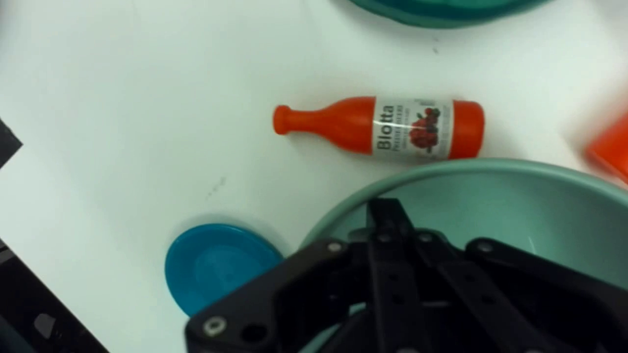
[request] Is the red white-labelled bottle at pixel (355, 125)'s width under 2 centimetres? (yes/no)
[reply] No
[request] What's your best estimate of how long the red white-labelled bottle at pixel (355, 125) is in cm? A rough figure will do.
[reply] 11 centimetres
[request] How far is the red white-labelled bottle at pixel (355, 125) from where the picture was taken in cm? A rough figure will do.
[reply] 19 centimetres
